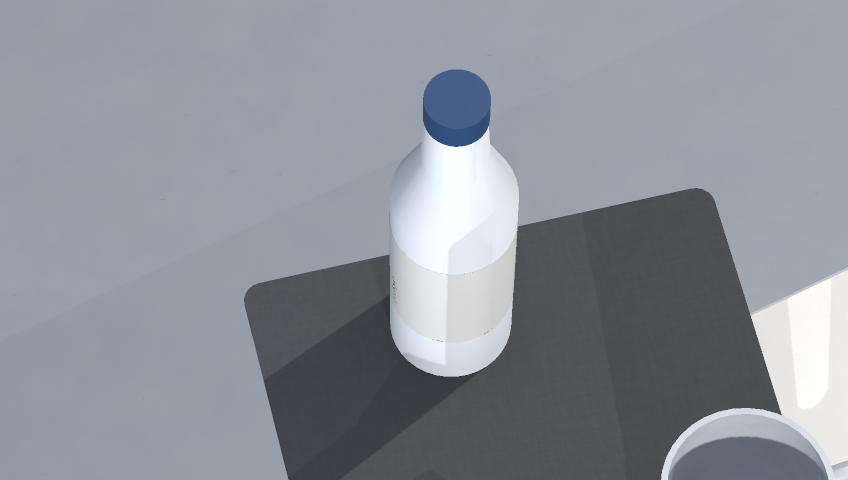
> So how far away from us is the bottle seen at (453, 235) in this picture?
5.9 ft
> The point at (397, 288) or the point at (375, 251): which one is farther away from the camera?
The point at (375, 251)
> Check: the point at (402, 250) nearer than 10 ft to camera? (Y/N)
Y
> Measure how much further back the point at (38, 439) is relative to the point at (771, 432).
2.5 ft
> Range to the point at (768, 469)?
6.1 ft
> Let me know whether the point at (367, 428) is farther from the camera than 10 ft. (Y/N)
N
